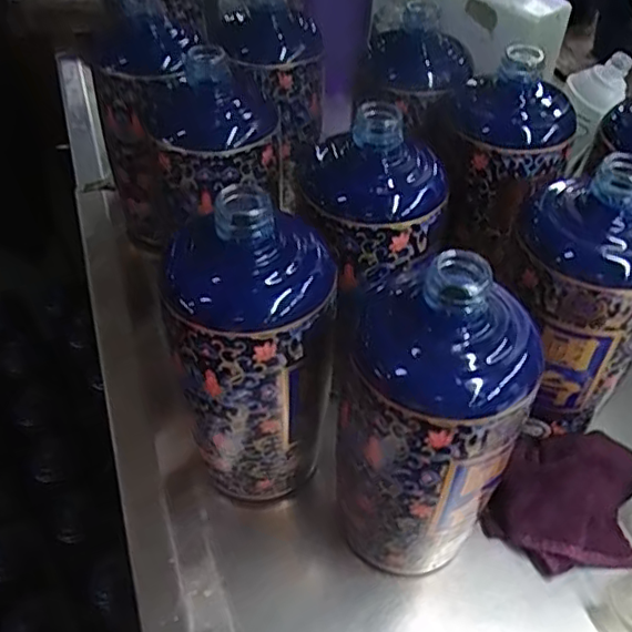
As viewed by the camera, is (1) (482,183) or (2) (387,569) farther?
(1) (482,183)

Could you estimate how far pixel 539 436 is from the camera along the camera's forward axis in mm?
392

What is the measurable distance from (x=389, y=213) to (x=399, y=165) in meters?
0.025

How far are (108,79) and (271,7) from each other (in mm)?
127

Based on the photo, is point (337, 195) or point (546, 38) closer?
point (337, 195)

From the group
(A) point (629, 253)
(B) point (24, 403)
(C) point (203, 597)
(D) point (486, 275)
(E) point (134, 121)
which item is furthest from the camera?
(B) point (24, 403)

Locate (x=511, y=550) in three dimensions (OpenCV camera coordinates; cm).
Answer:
(11.0, 13.2, 37.3)

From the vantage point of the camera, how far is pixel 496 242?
0.424 m

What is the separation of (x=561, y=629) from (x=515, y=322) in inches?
7.51

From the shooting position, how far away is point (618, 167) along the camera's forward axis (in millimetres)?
315

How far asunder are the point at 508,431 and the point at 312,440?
12.5 cm

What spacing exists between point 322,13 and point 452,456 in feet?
1.824

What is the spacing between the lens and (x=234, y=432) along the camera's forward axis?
0.332 m

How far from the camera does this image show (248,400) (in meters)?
0.313

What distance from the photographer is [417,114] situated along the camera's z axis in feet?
1.470

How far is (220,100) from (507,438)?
9.83 inches

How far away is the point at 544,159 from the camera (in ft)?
1.303

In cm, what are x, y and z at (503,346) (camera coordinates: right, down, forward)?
(7.5, 1.2, 26.5)

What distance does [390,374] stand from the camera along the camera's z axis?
10.95 inches

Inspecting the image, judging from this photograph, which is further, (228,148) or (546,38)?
(546,38)

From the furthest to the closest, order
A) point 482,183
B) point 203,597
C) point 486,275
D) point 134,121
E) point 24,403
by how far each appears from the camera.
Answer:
point 24,403
point 134,121
point 482,183
point 203,597
point 486,275

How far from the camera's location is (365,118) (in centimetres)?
34.4

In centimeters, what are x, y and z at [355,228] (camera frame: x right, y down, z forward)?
(2.0, -4.5, 34.2)
